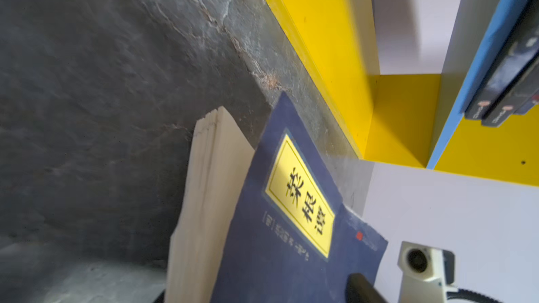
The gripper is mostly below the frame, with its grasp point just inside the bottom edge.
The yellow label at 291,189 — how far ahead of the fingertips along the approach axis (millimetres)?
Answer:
39 millimetres
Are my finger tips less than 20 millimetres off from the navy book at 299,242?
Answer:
no
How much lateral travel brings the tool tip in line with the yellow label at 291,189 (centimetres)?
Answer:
right: 1.5 centimetres
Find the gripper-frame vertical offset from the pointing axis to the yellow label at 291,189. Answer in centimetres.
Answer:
up: 2.0 centimetres
